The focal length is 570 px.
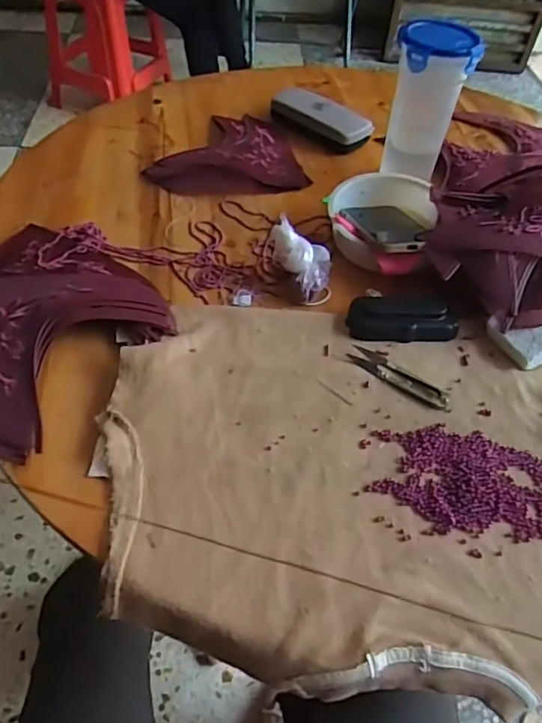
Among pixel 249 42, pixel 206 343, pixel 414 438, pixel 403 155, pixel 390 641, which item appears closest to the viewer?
pixel 390 641

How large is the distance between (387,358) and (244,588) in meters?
0.26

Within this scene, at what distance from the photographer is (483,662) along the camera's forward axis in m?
0.38

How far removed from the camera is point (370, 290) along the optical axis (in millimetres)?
625

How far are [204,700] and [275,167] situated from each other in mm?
885

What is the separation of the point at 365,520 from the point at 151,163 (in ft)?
1.88

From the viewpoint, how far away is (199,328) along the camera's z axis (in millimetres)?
568

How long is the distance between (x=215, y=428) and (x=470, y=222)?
1.128ft

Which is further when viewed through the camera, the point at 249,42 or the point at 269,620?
the point at 249,42

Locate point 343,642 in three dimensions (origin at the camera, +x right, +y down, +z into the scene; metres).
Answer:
(0.050, 0.192, 0.386)

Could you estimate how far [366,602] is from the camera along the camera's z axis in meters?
0.41

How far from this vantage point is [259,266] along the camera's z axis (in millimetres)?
648

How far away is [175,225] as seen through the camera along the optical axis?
691 millimetres

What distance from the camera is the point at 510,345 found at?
21.60 inches

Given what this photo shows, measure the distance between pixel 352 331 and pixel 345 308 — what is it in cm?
3.7

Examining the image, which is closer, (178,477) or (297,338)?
(178,477)

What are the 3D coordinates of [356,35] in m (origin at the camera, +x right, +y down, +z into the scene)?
(0.388, -1.475, 2.562)

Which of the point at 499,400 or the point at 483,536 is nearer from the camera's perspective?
the point at 483,536

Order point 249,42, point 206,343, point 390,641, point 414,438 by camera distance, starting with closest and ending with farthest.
point 390,641 → point 414,438 → point 206,343 → point 249,42

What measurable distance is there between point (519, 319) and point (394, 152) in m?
0.31

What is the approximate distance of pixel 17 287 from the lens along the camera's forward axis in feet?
1.87

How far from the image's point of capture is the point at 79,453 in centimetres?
47.9

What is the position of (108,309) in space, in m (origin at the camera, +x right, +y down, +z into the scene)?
(-0.160, -0.051, 0.558)
